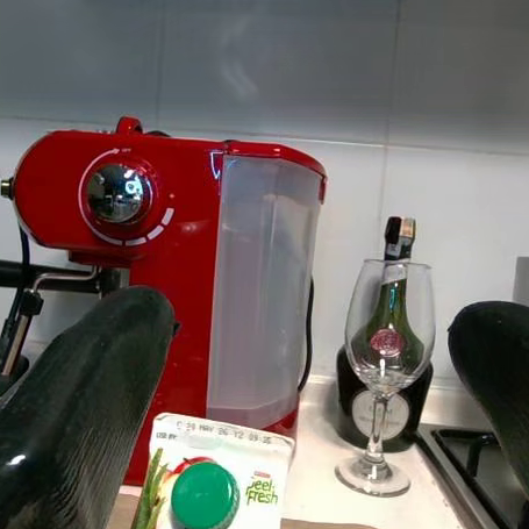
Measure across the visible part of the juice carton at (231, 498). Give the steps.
True size ≈ 6.3 cm
Edges: (144, 484), (280, 507)
Apparent size = √((280 − 144)² + (507 − 484)²) = 138 px
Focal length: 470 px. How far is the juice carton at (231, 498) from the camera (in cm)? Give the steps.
Depth = focal length × true size ÷ apparent size = 470 × 6.3 ÷ 138 = 21.5 cm
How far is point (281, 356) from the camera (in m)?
0.40
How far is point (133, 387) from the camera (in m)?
0.08
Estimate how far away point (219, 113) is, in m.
0.58
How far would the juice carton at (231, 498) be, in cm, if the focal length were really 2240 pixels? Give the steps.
Depth = focal length × true size ÷ apparent size = 2240 × 6.3 ÷ 138 = 102.3 cm
